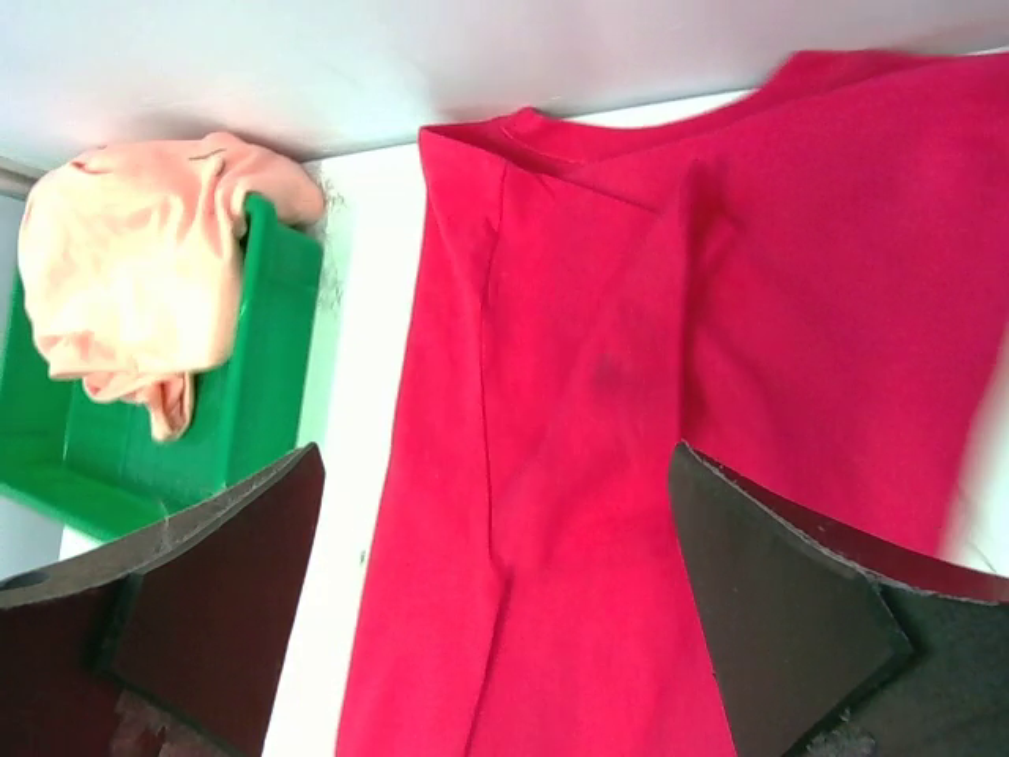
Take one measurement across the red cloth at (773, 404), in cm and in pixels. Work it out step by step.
Actual span ≈ 28.4 cm
Edges: (399, 404), (976, 404)
Span in the image = 976 - 399 = 577 px
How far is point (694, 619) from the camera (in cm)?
27.6
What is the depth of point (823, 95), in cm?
26.6
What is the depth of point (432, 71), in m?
0.318
